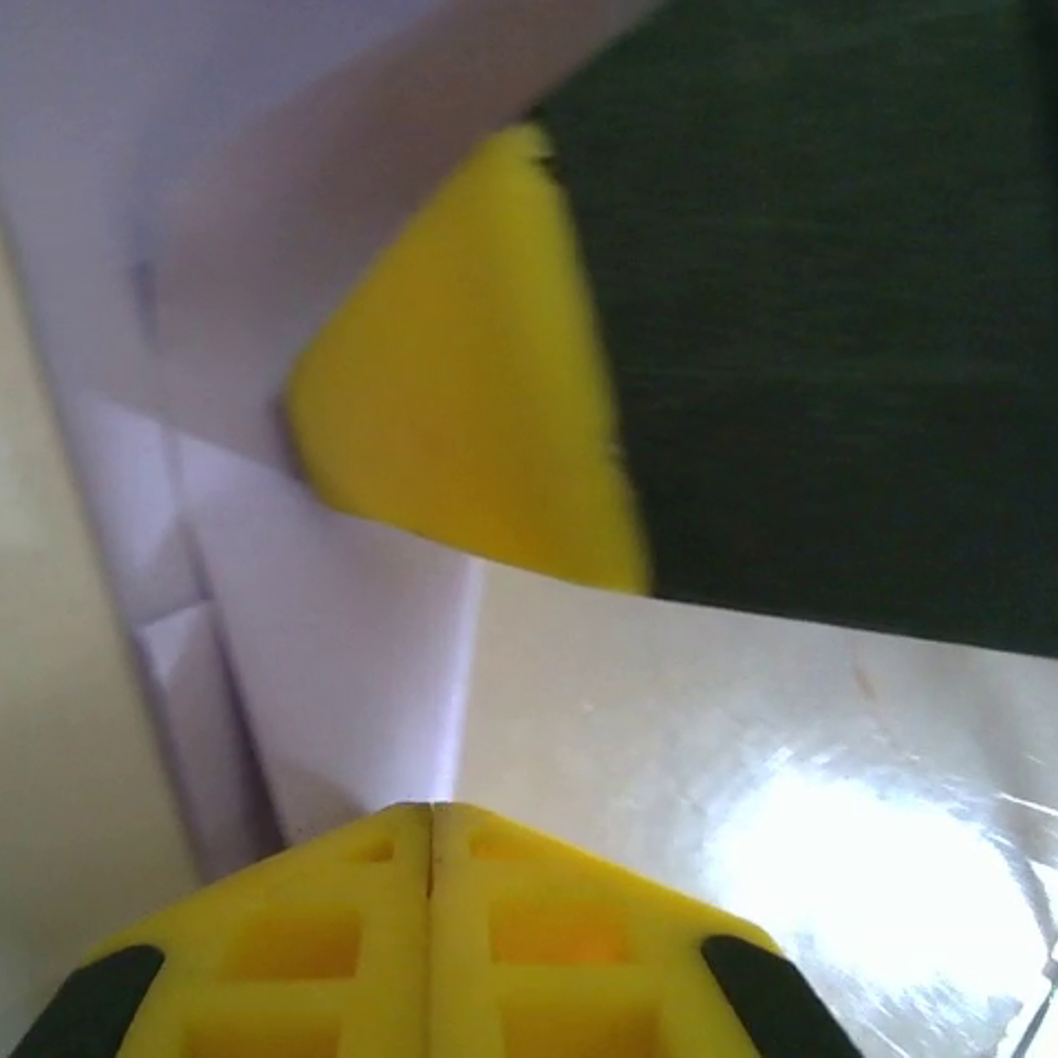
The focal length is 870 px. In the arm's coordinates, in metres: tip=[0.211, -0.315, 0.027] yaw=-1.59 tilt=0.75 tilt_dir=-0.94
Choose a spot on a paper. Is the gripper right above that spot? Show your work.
Paper: at (316, 640)
Where the gripper would land: (376, 821)
Gap right in the image ~ -0.007 m
Gap up in the image ~ 0.023 m
Image right, in the arm's axes = (cos(yaw), sin(yaw)) = (cos(-1.59), sin(-1.59)) = (-0.019, -1.000)
Image up, in the arm's axes = (-sin(yaw), cos(yaw)) = (1.000, -0.019)
Move = gap right * image right + gap up * image up = -0.007 * (-0.019, -1.000) + 0.023 * (1.000, -0.019) = (0.023, 0.007) m
New position = tip + move = (0.211, -0.315) + (0.023, 0.007) = (0.234, -0.308) m
Length of the move = sqrt(0.023**2 + 0.007**2) = 0.024 m
Lined up (within 0.02 m)? 0.024 >= 0.02, so no
